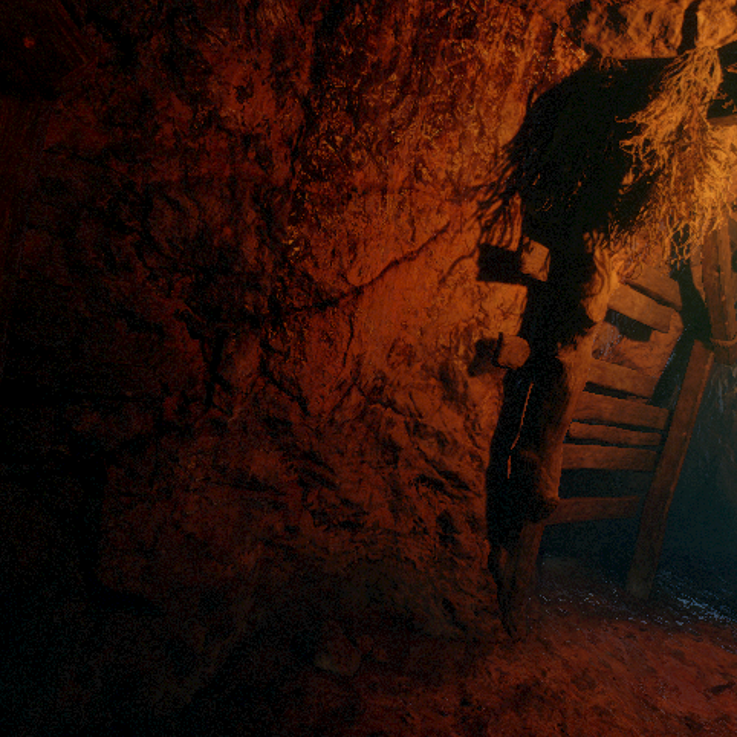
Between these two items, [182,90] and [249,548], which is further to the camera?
[249,548]

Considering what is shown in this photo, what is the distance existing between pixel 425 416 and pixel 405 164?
5.93ft

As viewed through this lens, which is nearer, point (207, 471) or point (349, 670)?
point (207, 471)

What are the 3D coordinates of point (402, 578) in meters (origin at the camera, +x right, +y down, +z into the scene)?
(0.25, 1.65, 3.89)

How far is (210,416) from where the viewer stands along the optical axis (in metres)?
2.67

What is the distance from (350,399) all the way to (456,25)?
2492 mm

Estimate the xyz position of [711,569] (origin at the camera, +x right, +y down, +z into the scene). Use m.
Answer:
(4.77, 2.82, 7.26)

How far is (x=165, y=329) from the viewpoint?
96.8 inches

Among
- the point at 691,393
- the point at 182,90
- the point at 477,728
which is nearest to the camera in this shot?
the point at 182,90

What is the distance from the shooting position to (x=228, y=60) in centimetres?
238

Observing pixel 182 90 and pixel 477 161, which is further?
pixel 477 161

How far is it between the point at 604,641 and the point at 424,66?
15.5 feet

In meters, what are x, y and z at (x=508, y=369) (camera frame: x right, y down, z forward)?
(1.06, 0.01, 3.85)

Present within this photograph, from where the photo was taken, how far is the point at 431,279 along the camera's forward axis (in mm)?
3585

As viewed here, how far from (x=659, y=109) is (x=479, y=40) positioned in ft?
4.13

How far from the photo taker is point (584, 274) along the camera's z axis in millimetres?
3718

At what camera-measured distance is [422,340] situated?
3625 millimetres

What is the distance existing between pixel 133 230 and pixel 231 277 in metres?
0.54

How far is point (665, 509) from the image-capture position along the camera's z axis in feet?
18.2

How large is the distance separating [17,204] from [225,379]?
1.33 m

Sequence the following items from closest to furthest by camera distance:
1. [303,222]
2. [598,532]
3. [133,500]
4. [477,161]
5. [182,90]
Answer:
[182,90] < [133,500] < [303,222] < [477,161] < [598,532]

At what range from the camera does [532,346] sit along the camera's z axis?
3.91 metres

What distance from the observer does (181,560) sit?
267 cm
